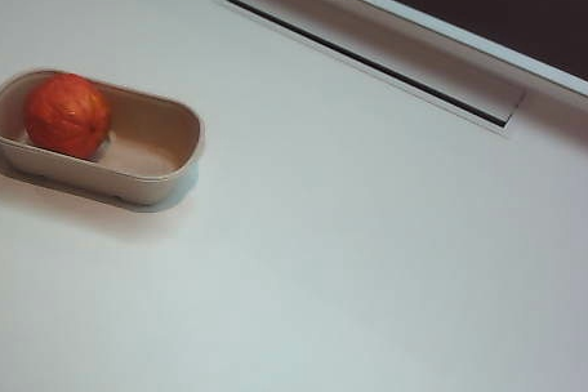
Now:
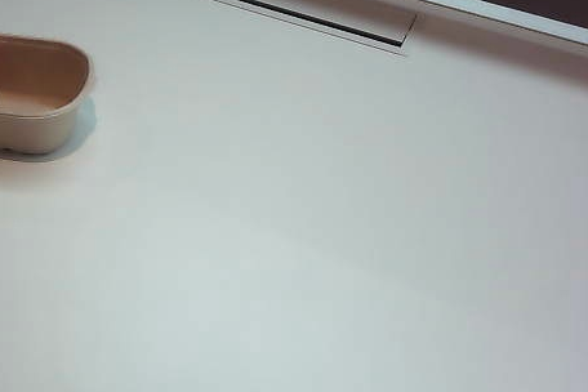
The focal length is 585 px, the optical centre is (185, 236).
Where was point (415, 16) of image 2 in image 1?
[524, 92]
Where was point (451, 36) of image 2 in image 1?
[559, 120]
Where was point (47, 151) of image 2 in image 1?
[151, 203]
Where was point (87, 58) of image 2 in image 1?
[199, 122]
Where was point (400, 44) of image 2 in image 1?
[504, 124]
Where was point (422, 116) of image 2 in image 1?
[514, 209]
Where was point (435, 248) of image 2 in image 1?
[504, 355]
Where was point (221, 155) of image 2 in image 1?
[310, 226]
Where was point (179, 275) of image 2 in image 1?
[258, 346]
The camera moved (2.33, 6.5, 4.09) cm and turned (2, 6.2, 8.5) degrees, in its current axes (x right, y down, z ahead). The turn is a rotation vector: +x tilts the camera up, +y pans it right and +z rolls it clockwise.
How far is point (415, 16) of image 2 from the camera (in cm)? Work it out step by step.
Match in image 1: (524, 92)
Lens distortion: small
Without the rotation = (524, 92) rotated by (-2, -6.2, -8.5) degrees = (420, 79)
Disparity in y = 79 - 16 = 63 px
Pixels from centre = 79 - 236 = -157 px
Depth = (focal length * move down - pixels from centre * move ahead) / disparity = (585 * 6.5 - (-157) * 4.09) / 63 = (3802.5 - (-642.13)) / 63 = 4444.63 / 63 = 70.5 cm
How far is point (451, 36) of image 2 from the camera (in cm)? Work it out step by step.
Match in image 1: (559, 120)
Lens distortion: small
Without the rotation = (559, 120) rotated by (-2, -6.2, -8.5) degrees = (455, 101)
Disparity in y = 101 - 36 = 65 px
Pixels from centre = 101 - 236 = -135 px
Depth = (focal length * move down - pixels from centre * move ahead) / disparity = (585 * 6.5 - (-135) * 4.09) / 65 = (3802.5 - (-552.15)) / 65 = 4354.65 / 65 = 67.0 cm
